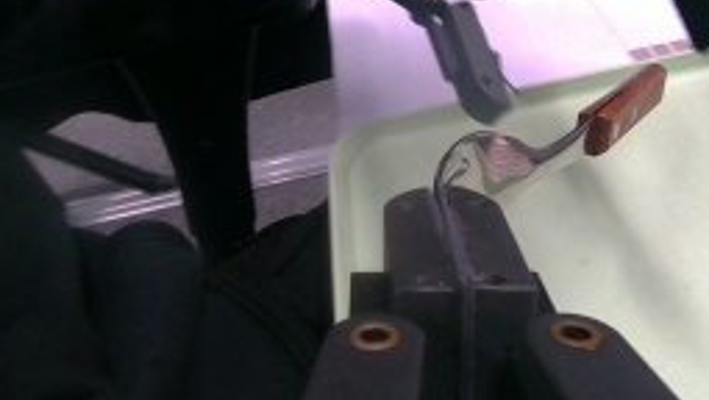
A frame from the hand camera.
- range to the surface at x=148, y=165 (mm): 1722
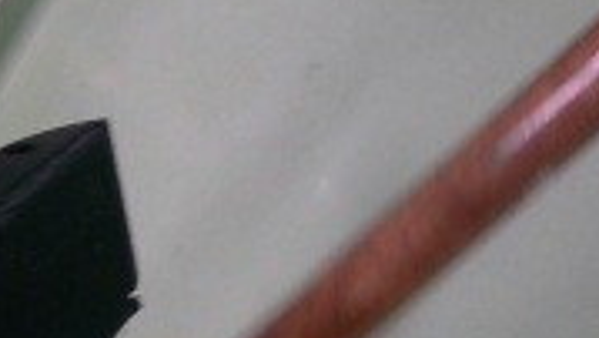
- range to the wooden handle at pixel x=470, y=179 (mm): 93
